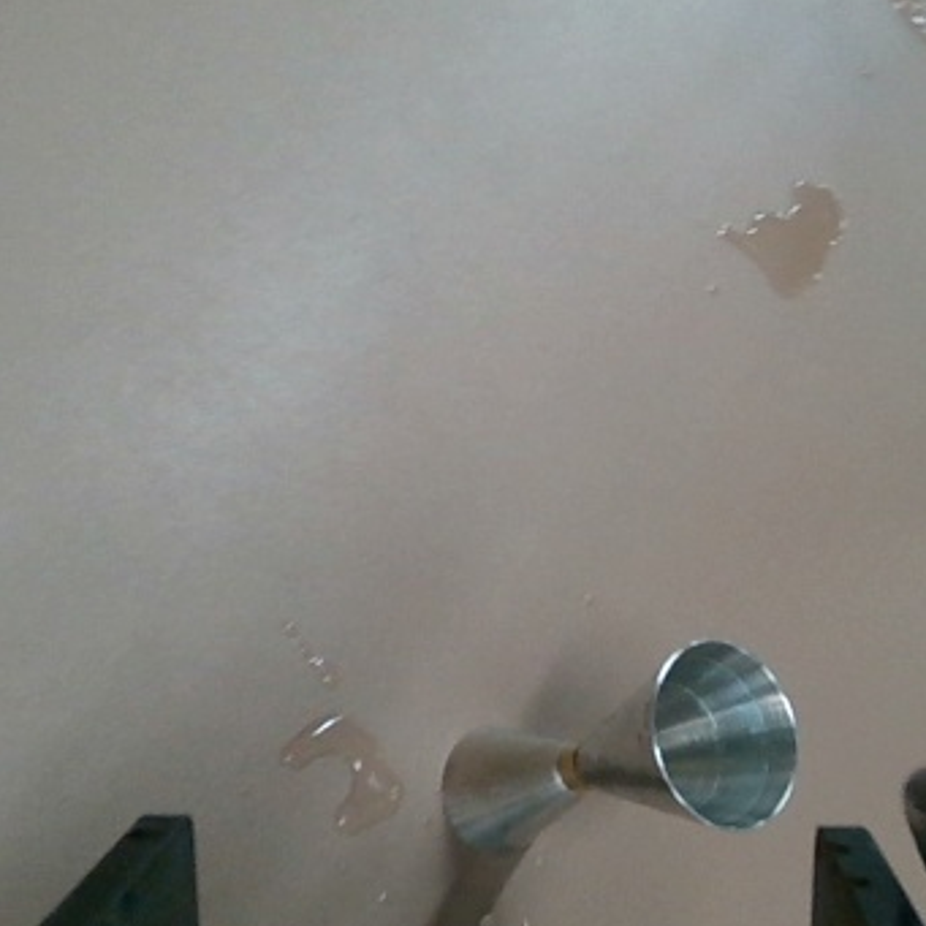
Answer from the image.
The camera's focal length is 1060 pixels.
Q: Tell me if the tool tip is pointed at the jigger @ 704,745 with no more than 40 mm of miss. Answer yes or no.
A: no
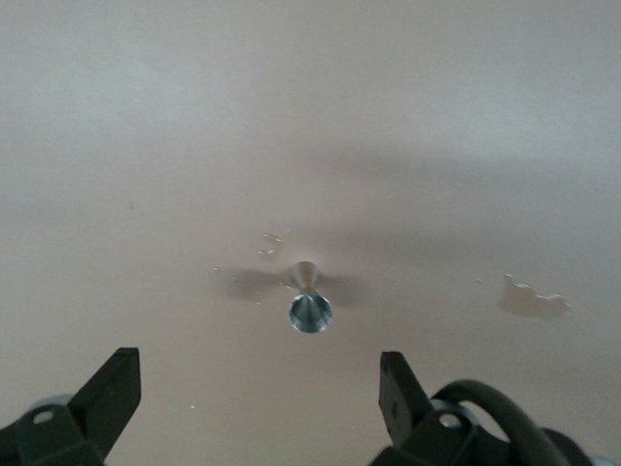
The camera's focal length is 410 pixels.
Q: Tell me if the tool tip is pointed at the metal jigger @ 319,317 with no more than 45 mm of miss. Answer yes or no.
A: no
